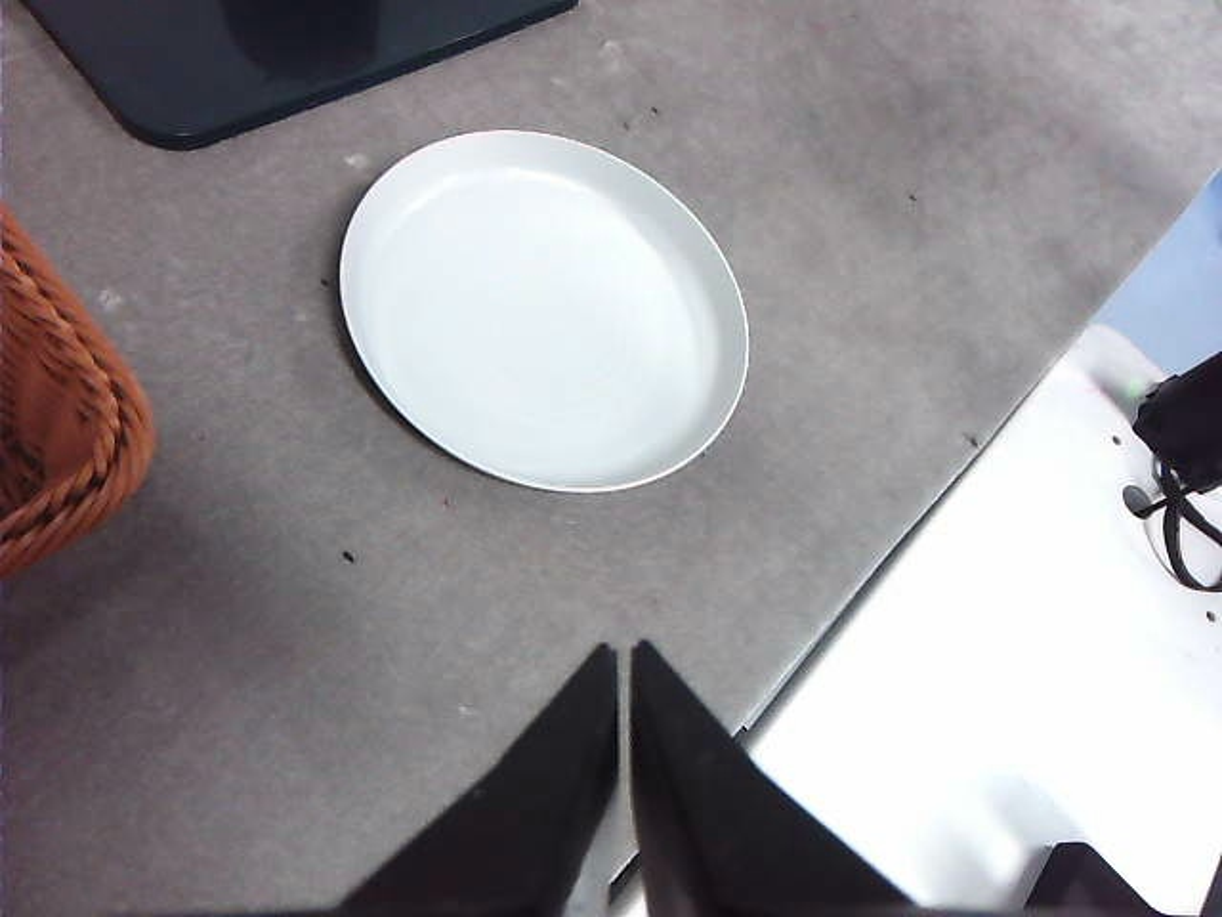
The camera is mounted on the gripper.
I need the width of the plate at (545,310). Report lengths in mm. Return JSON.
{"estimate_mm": 188}
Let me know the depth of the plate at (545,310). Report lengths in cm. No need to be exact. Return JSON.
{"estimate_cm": 40}
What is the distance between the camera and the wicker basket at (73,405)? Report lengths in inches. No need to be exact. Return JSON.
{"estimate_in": 10}
